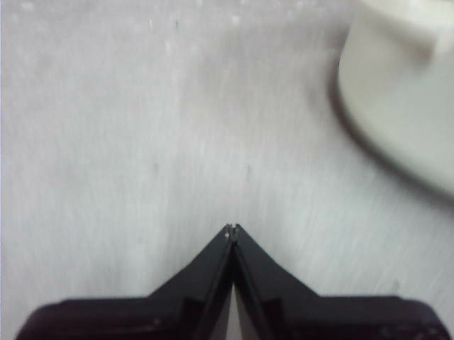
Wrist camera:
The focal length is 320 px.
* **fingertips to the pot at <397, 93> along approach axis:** 4 in
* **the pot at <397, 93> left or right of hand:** right
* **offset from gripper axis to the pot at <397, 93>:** 4 in right and 2 in up
